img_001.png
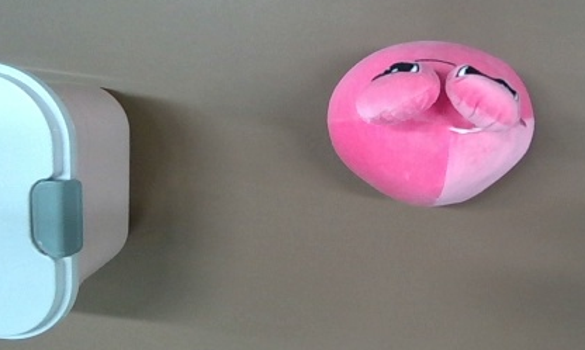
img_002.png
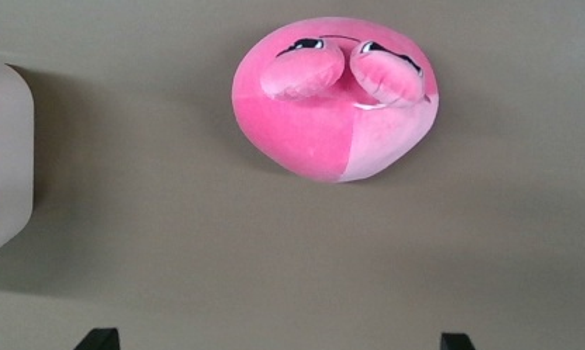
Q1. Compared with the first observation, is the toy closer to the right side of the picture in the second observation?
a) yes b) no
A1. b) no

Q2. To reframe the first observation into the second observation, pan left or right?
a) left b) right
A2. b) right

